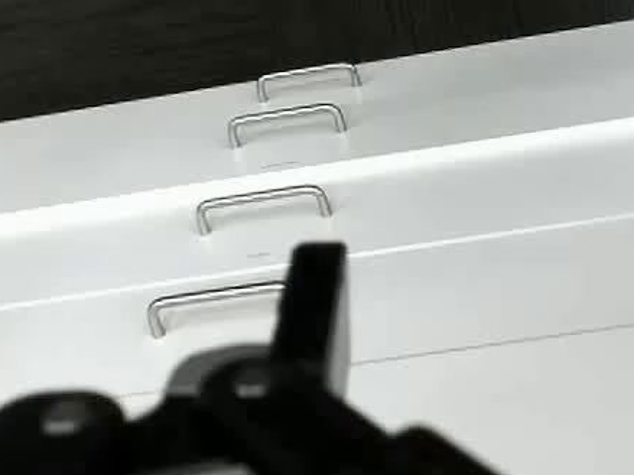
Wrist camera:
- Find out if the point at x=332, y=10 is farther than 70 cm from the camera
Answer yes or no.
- Yes
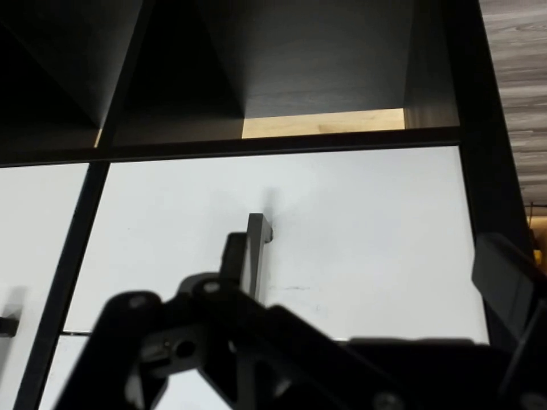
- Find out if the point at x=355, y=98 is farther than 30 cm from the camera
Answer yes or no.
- Yes
